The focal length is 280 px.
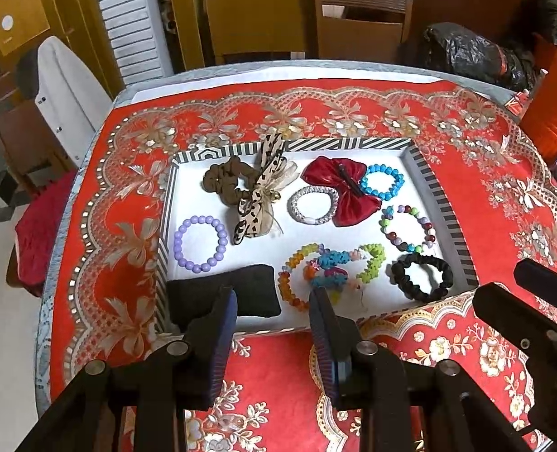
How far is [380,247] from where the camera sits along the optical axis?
11.82 inches

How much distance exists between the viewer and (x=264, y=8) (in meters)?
0.741

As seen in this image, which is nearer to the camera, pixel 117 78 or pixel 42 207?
pixel 42 207

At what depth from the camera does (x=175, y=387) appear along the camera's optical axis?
65 mm

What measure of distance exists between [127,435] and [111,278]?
0.598 feet

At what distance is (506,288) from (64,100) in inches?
44.32

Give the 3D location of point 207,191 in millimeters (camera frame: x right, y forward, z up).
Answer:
(-90, 342, 44)

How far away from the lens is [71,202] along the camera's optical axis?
0.344 meters

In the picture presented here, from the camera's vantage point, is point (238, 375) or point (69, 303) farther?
point (69, 303)

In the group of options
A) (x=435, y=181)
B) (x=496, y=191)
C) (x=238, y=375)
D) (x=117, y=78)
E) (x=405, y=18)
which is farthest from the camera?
(x=117, y=78)

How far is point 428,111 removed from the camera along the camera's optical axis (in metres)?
0.462

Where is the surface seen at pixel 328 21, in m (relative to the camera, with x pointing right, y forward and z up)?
(0.170, 0.725, 0.675)

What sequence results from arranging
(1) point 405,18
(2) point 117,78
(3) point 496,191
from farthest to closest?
(2) point 117,78
(1) point 405,18
(3) point 496,191

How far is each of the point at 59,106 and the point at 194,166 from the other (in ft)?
2.297

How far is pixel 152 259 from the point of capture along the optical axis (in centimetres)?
29.7

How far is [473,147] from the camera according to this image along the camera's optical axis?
1.357 feet

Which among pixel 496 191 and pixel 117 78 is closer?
pixel 496 191

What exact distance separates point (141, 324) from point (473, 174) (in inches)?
20.46

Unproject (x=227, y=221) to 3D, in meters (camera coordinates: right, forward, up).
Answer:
(-0.060, 0.322, 0.006)

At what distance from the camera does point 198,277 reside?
28.2 centimetres

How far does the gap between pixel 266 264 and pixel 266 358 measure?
3.62 inches

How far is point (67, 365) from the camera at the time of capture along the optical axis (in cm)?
22.1

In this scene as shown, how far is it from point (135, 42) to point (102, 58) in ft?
0.503
